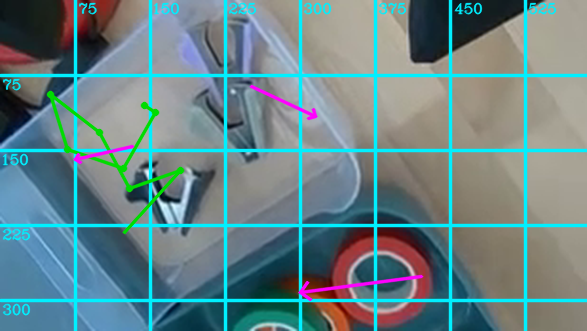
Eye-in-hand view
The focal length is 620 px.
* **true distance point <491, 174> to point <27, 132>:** 28.7 cm
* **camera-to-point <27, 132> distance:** 37.6 cm
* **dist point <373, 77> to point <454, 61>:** 4.9 cm
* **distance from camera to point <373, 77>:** 37.9 cm
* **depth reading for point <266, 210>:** 41.2 cm
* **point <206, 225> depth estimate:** 42.8 cm
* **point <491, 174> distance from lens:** 38.5 cm
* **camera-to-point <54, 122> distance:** 41.6 cm
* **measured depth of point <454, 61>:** 36.8 cm
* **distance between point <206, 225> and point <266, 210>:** 4.7 cm
